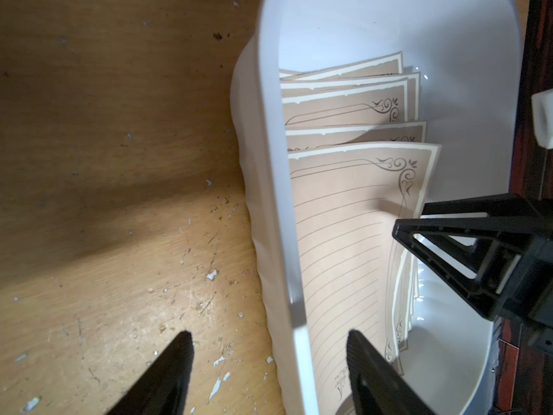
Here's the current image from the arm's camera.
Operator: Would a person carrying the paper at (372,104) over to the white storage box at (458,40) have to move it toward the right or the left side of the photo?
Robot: right
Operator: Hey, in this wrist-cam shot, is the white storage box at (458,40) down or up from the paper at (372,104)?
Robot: up
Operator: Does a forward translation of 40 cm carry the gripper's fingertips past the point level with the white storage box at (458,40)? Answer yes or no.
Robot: yes
